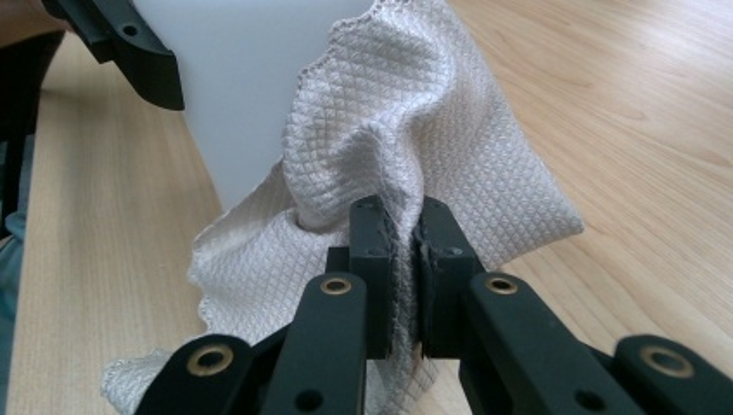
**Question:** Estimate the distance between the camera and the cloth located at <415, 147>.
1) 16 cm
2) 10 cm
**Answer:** 2

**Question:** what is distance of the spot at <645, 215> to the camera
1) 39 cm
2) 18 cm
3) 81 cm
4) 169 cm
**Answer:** 2

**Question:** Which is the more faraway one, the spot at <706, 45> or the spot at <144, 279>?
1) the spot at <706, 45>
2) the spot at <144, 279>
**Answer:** 1

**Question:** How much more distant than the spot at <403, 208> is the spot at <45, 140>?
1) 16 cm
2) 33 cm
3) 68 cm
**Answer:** 1

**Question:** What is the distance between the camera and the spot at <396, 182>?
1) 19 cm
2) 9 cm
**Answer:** 2

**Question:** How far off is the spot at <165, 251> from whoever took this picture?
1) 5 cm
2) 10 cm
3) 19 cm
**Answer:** 3

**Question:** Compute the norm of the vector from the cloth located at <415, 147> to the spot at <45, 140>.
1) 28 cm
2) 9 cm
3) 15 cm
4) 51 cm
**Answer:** 1

